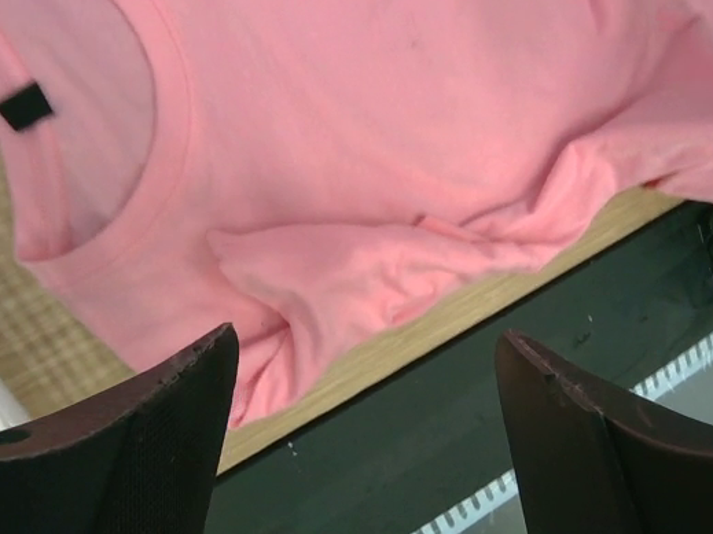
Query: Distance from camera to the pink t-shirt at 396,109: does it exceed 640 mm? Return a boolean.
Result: False
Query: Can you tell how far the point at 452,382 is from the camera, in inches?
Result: 13.4 in.
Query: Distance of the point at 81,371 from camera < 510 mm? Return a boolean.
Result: True
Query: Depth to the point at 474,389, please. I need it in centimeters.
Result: 34.6 cm.
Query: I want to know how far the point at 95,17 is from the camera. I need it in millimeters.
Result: 259 mm.
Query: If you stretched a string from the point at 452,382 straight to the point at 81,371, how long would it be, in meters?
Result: 0.212 m.
